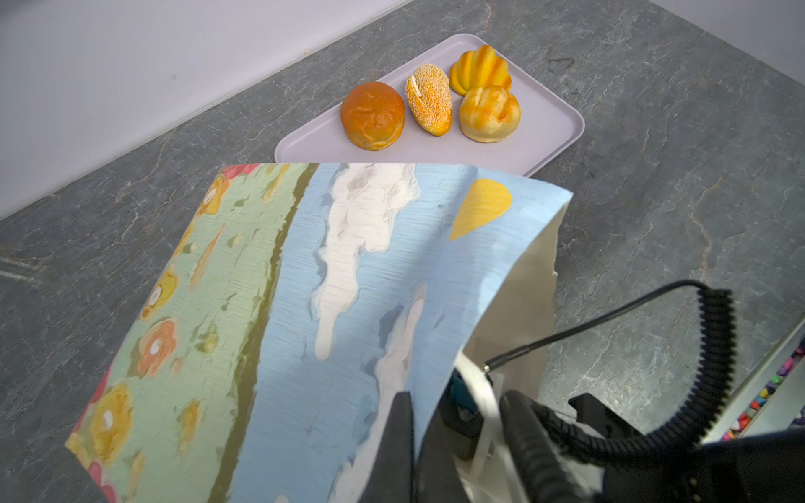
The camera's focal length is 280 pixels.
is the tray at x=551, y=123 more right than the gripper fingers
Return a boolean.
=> true
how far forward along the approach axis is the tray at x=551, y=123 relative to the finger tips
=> ~0.38 m
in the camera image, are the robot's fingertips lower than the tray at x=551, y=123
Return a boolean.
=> true
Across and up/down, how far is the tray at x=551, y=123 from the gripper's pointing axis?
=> right by 0.21 m, up by 0.06 m
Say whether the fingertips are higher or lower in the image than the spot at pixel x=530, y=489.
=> higher
